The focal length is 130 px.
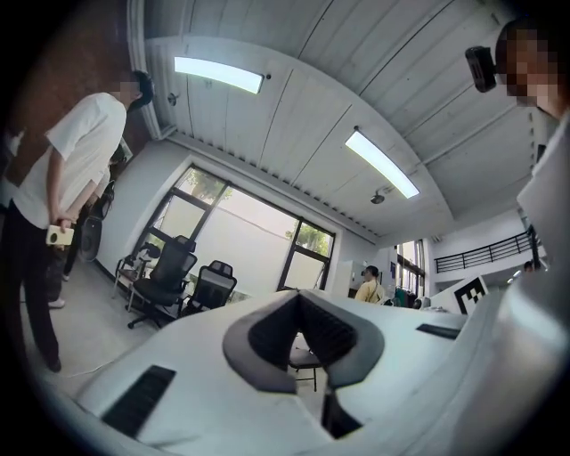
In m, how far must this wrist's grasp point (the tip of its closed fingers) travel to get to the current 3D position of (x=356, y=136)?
1.434

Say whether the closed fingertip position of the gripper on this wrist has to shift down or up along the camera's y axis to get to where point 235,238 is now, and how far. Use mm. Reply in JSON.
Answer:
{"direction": "down", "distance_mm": 190}

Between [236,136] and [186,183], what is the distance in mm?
1301

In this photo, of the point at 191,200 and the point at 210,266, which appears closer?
the point at 210,266

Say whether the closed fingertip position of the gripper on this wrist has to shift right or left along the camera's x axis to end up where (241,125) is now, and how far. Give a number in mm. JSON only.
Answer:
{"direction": "left", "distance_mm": 735}

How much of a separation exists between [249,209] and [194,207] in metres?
1.004

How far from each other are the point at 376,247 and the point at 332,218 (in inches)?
61.31

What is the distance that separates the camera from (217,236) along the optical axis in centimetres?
207.8

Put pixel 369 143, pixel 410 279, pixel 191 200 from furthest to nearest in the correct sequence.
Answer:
pixel 410 279
pixel 191 200
pixel 369 143

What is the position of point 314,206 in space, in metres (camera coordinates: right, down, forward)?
(0.431, -0.351, 2.581)

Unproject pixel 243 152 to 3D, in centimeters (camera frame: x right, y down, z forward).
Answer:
(-84.1, -122.5, 206.7)

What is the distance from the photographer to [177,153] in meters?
1.840

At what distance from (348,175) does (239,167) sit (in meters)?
1.830

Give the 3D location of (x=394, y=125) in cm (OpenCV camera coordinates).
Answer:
(114.2, -110.9, 107.2)

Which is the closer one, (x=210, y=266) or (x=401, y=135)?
(x=401, y=135)

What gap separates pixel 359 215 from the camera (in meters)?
2.675

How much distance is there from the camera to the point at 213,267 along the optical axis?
1.541 meters

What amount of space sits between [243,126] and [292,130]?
73.0cm

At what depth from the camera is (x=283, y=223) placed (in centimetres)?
264.5

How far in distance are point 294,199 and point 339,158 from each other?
109.2 centimetres

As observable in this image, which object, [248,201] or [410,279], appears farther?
[410,279]

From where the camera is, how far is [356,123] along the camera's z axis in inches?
47.44

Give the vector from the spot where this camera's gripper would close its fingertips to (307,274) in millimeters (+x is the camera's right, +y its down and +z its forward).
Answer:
(287, 943, 2423)

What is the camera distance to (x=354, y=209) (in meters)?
2.575

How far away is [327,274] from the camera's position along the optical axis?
8.591 feet

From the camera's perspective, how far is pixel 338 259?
8.308 ft

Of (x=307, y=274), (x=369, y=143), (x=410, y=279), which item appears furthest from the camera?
(x=410, y=279)
